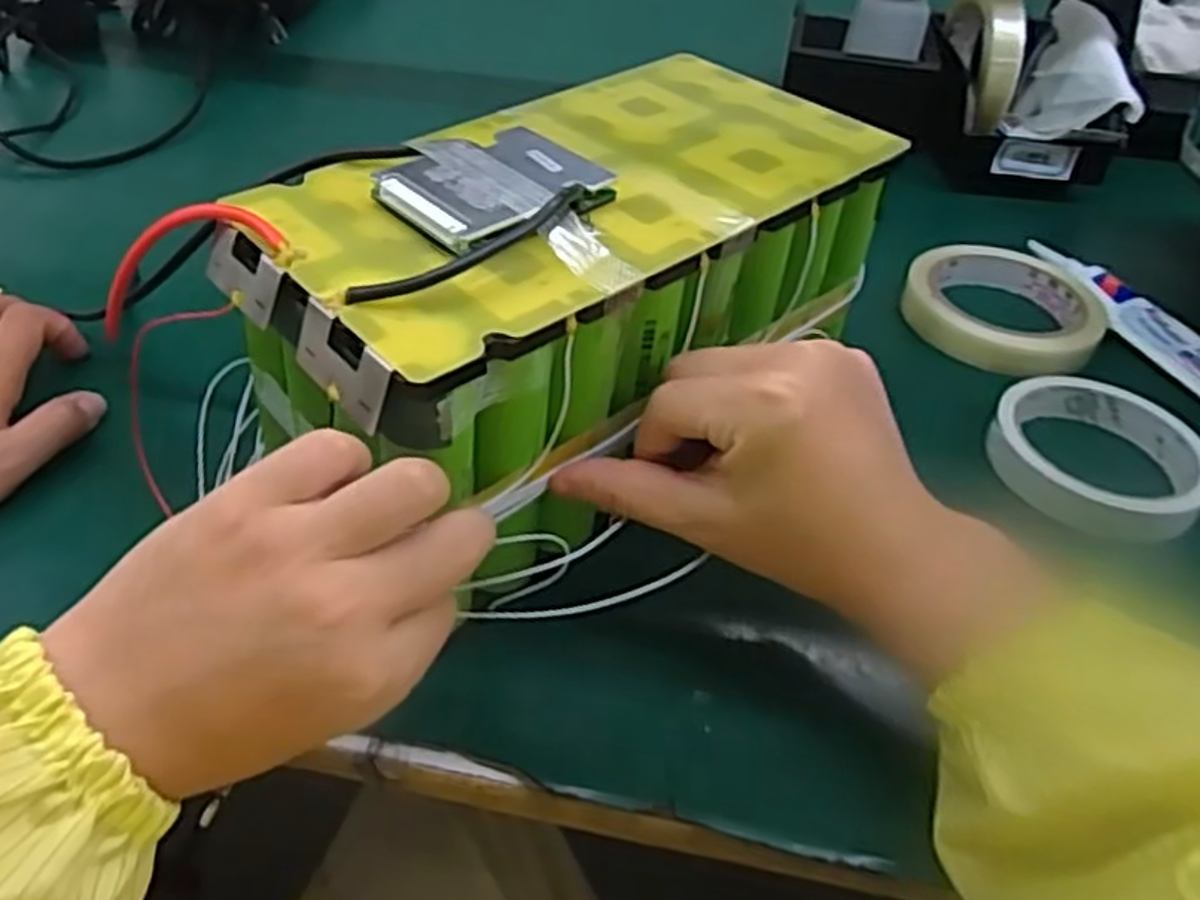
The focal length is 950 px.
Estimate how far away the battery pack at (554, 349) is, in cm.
40.6
